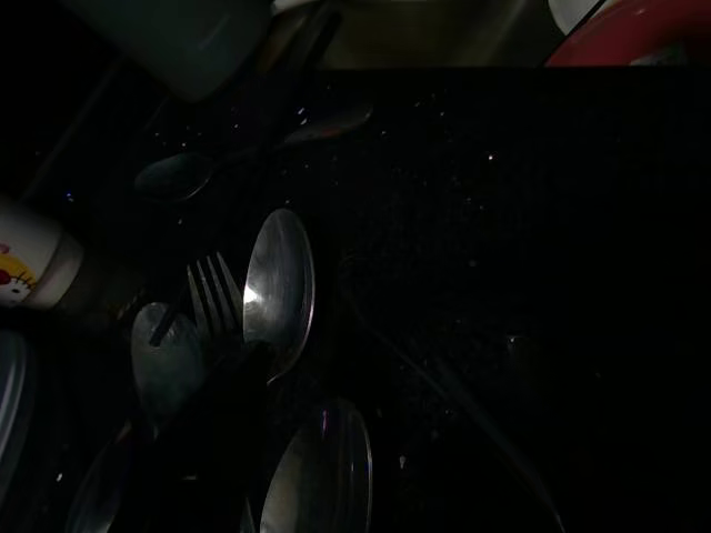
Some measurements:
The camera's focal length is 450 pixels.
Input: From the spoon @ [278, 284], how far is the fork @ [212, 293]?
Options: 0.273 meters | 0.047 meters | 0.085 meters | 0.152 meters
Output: 0.047 meters
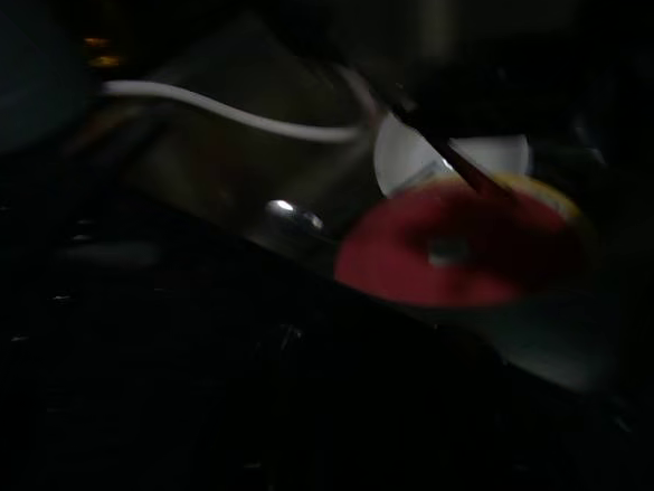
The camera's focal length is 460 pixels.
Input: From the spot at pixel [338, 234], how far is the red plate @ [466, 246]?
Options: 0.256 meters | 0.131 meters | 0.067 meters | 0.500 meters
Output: 0.131 meters
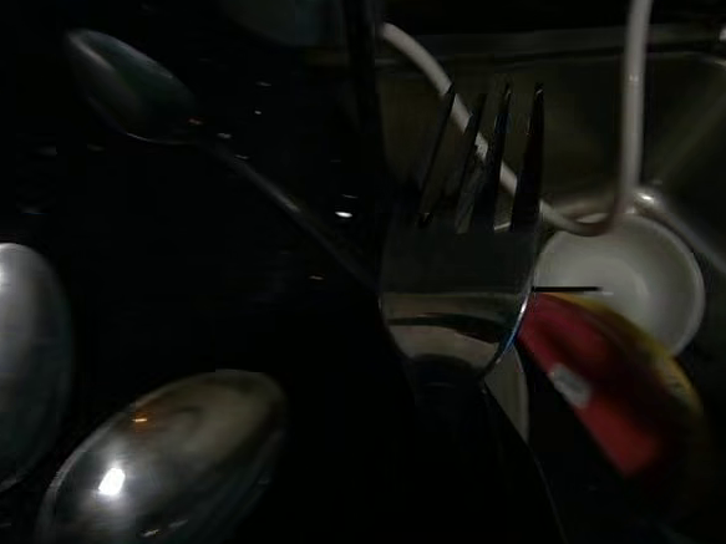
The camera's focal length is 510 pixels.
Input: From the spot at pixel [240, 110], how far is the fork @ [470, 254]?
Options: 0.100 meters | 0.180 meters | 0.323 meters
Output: 0.180 meters
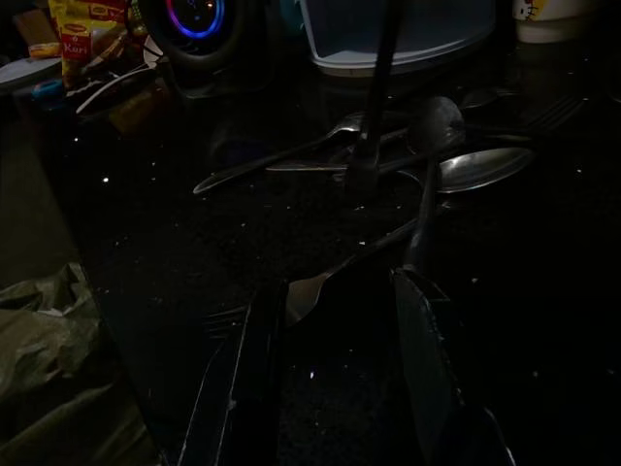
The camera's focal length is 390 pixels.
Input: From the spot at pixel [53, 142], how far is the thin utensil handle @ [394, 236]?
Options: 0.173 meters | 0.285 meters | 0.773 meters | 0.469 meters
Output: 0.469 meters
